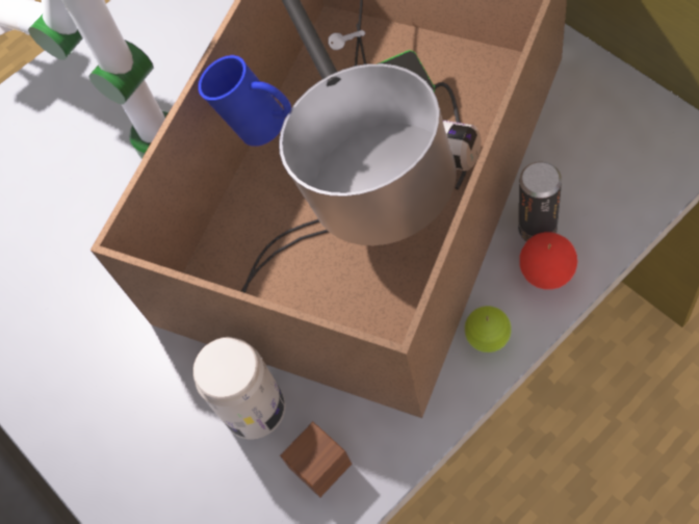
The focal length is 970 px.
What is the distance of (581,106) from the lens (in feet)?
4.632

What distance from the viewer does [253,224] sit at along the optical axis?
4.579ft

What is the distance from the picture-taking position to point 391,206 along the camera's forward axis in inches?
45.24

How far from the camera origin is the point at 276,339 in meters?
1.177

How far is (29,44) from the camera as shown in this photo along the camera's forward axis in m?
2.502

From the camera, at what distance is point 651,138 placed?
4.495 feet

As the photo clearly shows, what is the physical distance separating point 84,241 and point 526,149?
653mm

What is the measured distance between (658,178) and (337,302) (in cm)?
47.9

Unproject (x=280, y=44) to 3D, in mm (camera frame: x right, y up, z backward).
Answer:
(-103, 325, -1455)

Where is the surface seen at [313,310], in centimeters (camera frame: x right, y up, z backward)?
(-4.8, -6.5, -131.9)

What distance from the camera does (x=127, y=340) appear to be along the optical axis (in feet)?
4.403

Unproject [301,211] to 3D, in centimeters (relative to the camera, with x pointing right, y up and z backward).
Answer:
(-6.9, 7.2, -139.4)

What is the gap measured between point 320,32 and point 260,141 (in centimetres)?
35.6

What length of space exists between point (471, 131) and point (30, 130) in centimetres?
69.7

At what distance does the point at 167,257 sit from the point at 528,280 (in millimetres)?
483

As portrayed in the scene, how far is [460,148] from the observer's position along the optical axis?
131.1 centimetres

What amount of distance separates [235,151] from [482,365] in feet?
1.567

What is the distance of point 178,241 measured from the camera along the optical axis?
1.336 m
